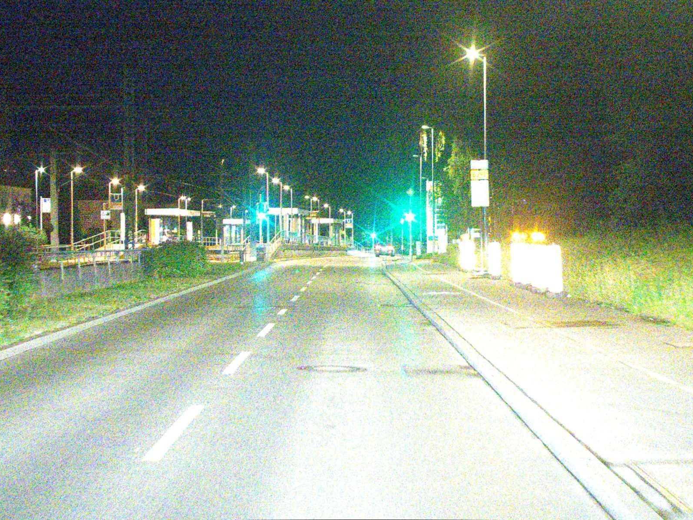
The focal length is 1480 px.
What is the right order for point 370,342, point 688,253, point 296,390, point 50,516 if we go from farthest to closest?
point 688,253
point 370,342
point 296,390
point 50,516

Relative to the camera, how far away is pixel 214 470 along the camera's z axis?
962 cm

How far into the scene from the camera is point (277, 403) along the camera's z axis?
13299 mm

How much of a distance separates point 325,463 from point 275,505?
4.97ft

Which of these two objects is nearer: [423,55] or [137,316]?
[137,316]

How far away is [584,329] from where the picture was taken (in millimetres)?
22030

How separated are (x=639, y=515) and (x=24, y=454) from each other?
4.49m

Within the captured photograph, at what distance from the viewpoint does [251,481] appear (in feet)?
30.1

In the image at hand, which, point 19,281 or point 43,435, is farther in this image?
point 19,281

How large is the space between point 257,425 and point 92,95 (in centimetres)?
3251

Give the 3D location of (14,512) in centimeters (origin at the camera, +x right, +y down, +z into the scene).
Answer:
(-181, 137, 812)

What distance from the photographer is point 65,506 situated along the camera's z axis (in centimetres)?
838

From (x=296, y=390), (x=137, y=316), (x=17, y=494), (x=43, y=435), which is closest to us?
(x=17, y=494)

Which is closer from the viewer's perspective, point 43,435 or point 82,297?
point 43,435

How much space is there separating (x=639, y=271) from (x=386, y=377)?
1244cm

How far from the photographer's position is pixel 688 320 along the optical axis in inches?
863

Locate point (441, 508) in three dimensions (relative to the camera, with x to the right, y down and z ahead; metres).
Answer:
(0.53, 1.38, 8.32)

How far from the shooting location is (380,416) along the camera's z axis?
12.5 metres

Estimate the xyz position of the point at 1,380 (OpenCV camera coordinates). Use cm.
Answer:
(-352, 122, 1518)

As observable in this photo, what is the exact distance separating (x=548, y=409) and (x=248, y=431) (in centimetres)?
265

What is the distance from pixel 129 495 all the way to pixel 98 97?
35.5 meters

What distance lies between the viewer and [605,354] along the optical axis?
17.7m

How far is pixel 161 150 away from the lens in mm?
43325
